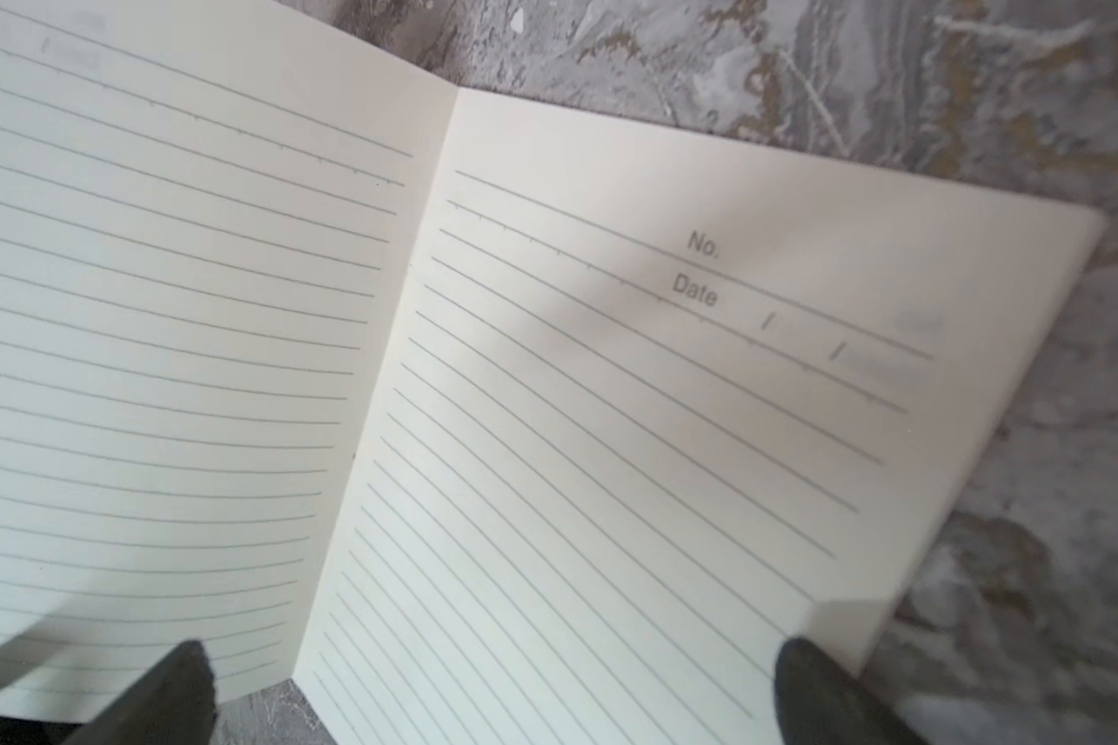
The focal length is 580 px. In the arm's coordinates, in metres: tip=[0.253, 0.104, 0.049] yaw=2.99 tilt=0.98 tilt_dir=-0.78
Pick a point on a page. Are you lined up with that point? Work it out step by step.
Page: pixel (646, 462)
Going straight down, the gripper lands at: (651, 614)
Offset right in the picture ≈ 0.000 m
Offset up in the picture ≈ 0.029 m
Picture right, in the arm's axes = (cos(yaw), sin(yaw)) = (cos(2.99), sin(2.99)) = (-0.989, 0.151)
Picture up, in the arm's axes = (-sin(yaw), cos(yaw)) = (-0.151, -0.989)
Move = offset right × picture right + offset up × picture up = 0.000 × (-0.989, 0.151) + 0.029 × (-0.151, -0.989) = (-0.004, -0.029) m
Goal = tip + move = (0.253, 0.104) + (-0.004, -0.029) = (0.249, 0.075) m
Length of the move = √((-0.004)² + (-0.029)²) = 0.029 m
Lined up (within 0.02 m)? 0.029 ≥ 0.02, so no
